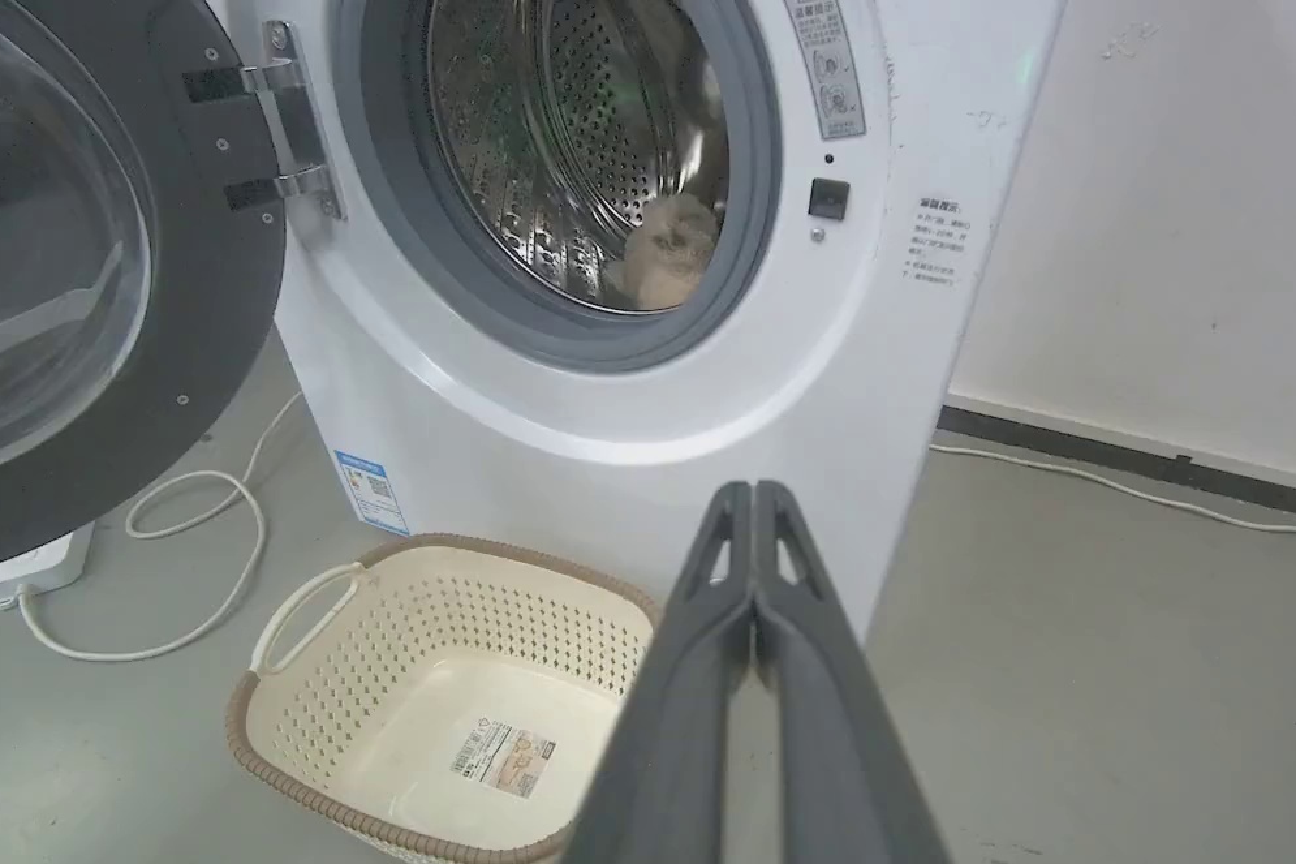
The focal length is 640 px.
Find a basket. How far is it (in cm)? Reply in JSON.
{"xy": [425, 725], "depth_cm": 60.3}
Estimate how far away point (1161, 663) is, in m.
0.71
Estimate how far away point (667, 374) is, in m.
0.50
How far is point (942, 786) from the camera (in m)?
0.59
